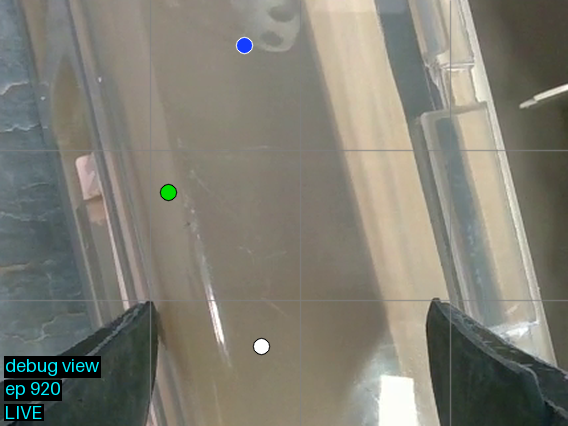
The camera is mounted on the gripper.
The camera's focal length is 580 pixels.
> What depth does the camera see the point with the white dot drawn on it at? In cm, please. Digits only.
15.4
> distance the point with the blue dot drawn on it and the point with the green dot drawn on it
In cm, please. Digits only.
5.0
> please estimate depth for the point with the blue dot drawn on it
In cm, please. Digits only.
17.0
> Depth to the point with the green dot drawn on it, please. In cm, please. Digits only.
15.4
